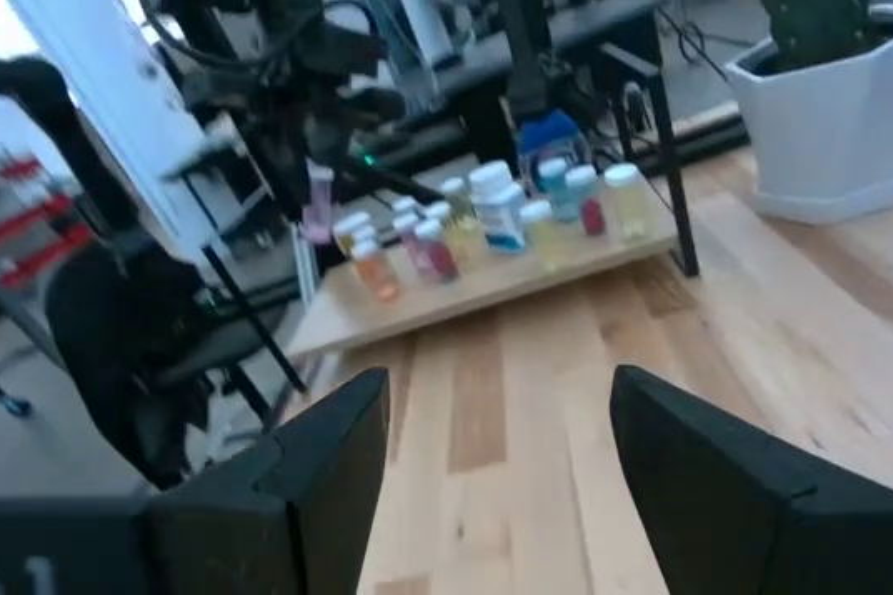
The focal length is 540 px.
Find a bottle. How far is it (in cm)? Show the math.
Pixel: (375, 272)
Endpoints: (358, 244), (393, 299)
Span in the image = √((393 − 358)² + (299 − 244)²) = 65 px
Actual span ≈ 6.8 cm
Depth = focal length × actual span ÷ span in the image = 540 × 6.8 ÷ 65 = 56.5 cm
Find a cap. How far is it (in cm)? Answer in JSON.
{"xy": [620, 175], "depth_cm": 44.5}
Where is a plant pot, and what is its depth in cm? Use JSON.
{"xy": [835, 114], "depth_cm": 40.9}
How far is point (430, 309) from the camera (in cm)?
51.3
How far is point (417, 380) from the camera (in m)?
0.503
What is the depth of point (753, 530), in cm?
6.1
